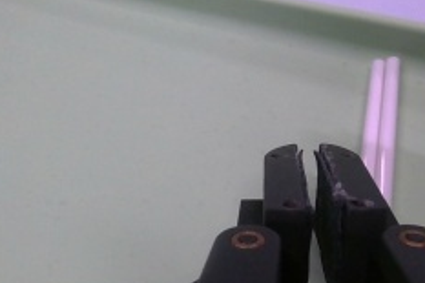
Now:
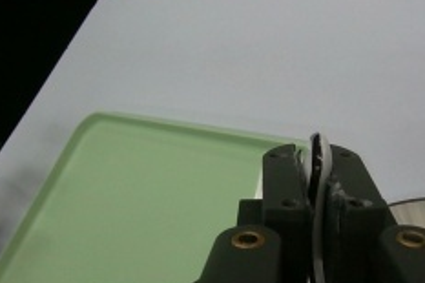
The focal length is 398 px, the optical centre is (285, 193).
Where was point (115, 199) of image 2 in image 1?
out of view
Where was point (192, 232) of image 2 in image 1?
[164, 255]
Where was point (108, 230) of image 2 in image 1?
out of view
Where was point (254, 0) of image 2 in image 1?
out of view
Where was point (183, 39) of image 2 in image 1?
out of view
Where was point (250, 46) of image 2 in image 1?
out of view
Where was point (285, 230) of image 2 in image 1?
on the gripper
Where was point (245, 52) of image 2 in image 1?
out of view
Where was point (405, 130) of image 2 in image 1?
out of view
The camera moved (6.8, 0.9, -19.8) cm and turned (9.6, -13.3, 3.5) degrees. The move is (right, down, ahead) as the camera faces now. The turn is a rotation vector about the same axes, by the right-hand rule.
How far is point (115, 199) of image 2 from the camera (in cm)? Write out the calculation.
Match in image 1: out of view, so can't triangulate
Estimated depth: about 39.6 cm
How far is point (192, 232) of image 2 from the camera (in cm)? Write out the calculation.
Match in image 1: (164, 255)
Lens distortion: small
With the camera's turn undone = (164, 255) rotated by (-9.6, 13.3, -3.5) degrees = (263, 327)
Disparity in y = 327 - 232 = 95 px
Pixels from centre = 327 - 193 = 134 px
Depth = (focal length * move down - pixels from centre * move ahead) / disparity = (398 * 0.9 - 134 * (-19.8)) / 95 = (358.2 - (-2653.2)) / 95 = 3011.4 / 95 = 31.7 cm
